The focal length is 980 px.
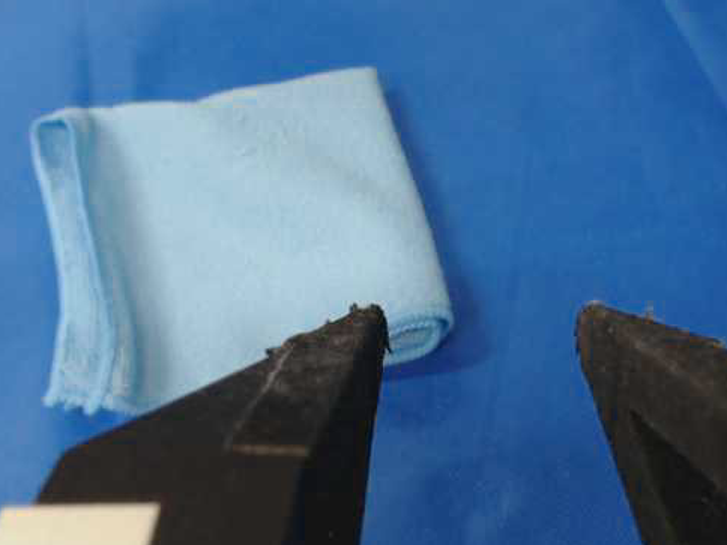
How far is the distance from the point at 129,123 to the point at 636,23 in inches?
9.35

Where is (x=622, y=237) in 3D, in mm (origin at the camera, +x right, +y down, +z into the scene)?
(102, -14, 380)

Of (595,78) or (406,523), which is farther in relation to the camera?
(595,78)

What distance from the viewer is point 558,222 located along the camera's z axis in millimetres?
388

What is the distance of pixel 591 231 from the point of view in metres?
0.384

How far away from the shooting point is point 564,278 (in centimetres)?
37.1

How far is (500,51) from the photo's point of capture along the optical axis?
1.494 feet

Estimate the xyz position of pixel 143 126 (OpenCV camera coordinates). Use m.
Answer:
(-0.091, -0.061, 0.410)

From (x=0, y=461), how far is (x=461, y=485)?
0.163 metres

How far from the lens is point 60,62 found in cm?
47.8

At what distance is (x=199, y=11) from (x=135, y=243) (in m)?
0.157

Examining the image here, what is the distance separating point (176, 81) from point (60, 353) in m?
0.161

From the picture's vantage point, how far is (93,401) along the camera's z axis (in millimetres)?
344

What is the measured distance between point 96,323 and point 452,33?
0.220m

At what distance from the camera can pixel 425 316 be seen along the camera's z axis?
1.131 feet

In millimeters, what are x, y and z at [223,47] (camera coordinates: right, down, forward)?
(-67, -108, 473)

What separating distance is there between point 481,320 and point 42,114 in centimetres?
23.3

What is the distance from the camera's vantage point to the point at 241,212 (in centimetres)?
39.2

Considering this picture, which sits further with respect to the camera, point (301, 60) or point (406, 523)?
point (301, 60)

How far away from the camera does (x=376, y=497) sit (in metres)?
0.323
